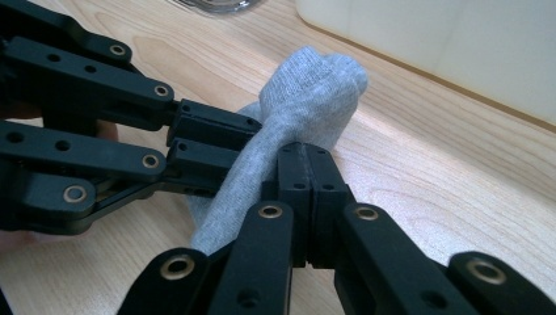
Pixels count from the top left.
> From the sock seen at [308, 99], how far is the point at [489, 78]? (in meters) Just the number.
0.112
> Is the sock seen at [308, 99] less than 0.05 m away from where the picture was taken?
no
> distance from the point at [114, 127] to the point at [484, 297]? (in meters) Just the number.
0.133
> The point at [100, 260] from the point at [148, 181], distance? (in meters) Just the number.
0.066
